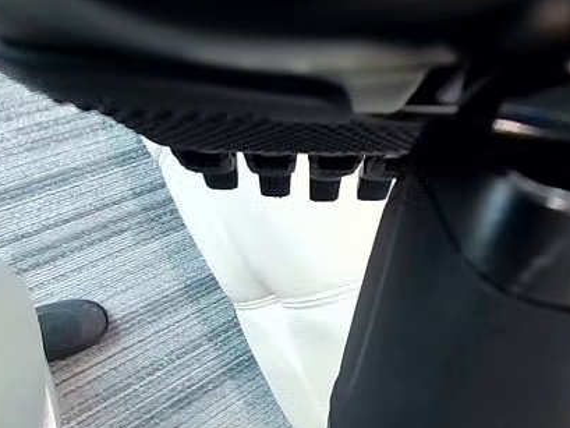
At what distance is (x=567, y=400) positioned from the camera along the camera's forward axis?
44 millimetres

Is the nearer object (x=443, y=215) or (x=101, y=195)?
(x=443, y=215)

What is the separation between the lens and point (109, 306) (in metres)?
0.567

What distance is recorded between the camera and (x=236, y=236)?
0.377m

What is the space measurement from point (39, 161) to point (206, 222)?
283mm

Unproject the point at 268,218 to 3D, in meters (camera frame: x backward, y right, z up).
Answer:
(-0.310, -0.012, -0.004)

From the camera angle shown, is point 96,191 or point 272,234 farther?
point 96,191

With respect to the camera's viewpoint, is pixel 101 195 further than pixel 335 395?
Yes

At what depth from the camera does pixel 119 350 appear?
561 mm

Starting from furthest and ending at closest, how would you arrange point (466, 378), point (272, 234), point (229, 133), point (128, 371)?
point (128, 371), point (272, 234), point (229, 133), point (466, 378)

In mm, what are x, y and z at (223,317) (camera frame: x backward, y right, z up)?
(-612, -91, -154)

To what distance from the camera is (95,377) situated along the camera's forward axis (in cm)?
54.6

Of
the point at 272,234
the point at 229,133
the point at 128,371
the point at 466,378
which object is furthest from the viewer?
the point at 128,371

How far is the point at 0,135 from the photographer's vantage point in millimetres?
562

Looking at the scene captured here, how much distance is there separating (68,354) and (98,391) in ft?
0.224

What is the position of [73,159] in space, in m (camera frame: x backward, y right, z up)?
(-0.583, -0.281, 0.070)

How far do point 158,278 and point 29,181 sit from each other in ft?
0.655

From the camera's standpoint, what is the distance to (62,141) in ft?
1.913

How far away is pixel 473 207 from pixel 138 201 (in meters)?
0.598

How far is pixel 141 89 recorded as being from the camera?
5.4 centimetres

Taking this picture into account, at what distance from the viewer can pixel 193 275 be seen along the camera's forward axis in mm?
608

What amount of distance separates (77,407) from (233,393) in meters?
0.203

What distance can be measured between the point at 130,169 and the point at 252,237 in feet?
1.075
